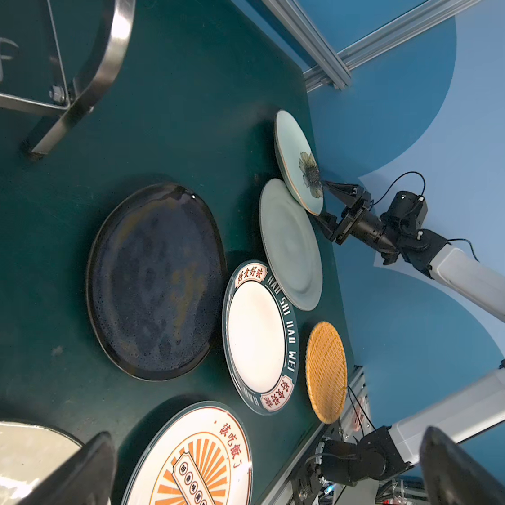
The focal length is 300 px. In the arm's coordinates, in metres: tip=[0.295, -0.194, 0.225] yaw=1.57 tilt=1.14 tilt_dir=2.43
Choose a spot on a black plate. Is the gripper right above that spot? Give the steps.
Black plate: at (155, 279)
Spot straight below the gripper: (14, 404)
Gap right in the image ≈ 0.094 m
Gap up in the image ≈ 0.100 m
Image right, in the arm's axes = (cos(yaw), sin(yaw)) = (cos(1.57), sin(1.57)) = (0.001, 1.000)
Image up, in the arm's axes = (-sin(yaw), cos(yaw)) = (-1.000, 0.001)
Move = gap right · image right + gap up · image up = 0.094 · (0.001, 1.000) + 0.100 · (-1.000, 0.001) = (-0.100, 0.094) m
New position = tip + move = (0.295, -0.194) + (-0.100, 0.094) = (0.195, -0.100) m
Length of the move = √((-0.100)² + 0.094²) = 0.137 m
Lined up (within 0.02 m)? 0.137 ≥ 0.02, so no
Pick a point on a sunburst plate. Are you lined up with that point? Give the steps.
Sunburst plate: at (196, 461)
Spot straight below the gripper: (14, 404)
Gap right in the image ≈ 0.172 m
Gap up in the image ≈ -0.069 m
Image right, in the arm's axes = (cos(yaw), sin(yaw)) = (cos(1.57), sin(1.57)) = (0.001, 1.000)
Image up, in the arm's axes = (-sin(yaw), cos(yaw)) = (-1.000, 0.001)
Move = gap right · image right + gap up · image up = 0.172 · (0.001, 1.000) + (-0.069) · (-1.000, 0.001) = (0.069, 0.172) m
New position = tip + move = (0.295, -0.194) + (0.069, 0.172) = (0.364, -0.022) m
Length of the move = √(0.069² + 0.172²) = 0.185 m
Lined up (within 0.02 m)? 0.185 ≥ 0.02, so no
